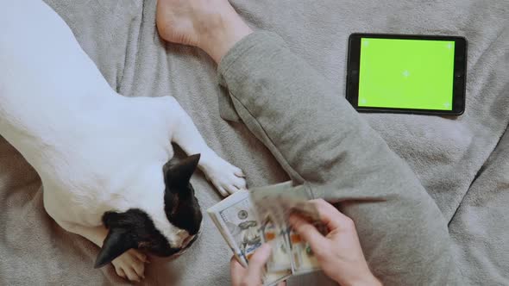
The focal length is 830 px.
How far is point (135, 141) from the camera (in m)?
1.227
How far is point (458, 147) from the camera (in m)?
1.363
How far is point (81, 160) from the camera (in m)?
1.197
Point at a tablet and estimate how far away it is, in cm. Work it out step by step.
Position in the image: (406, 73)
Endpoints: (348, 70), (465, 77)
Apparent span = sqrt((465 - 348)^2 + (77 - 70)^2) = 117 px
Physical span ≈ 20.0 cm
Distance = focal length * physical span / apparent span = 830 * 20.0 / 117 = 141.9 cm
